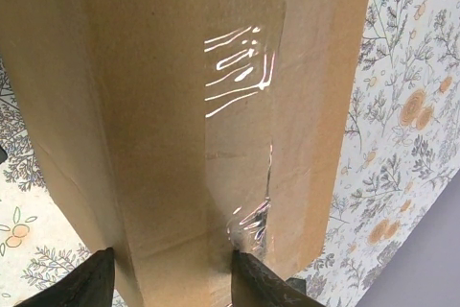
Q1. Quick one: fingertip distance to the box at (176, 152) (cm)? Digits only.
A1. 5.3

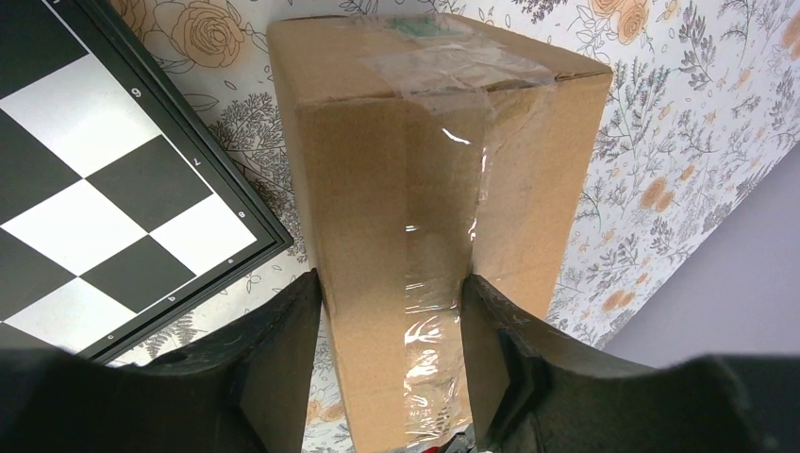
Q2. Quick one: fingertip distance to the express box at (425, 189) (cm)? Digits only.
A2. 4.7

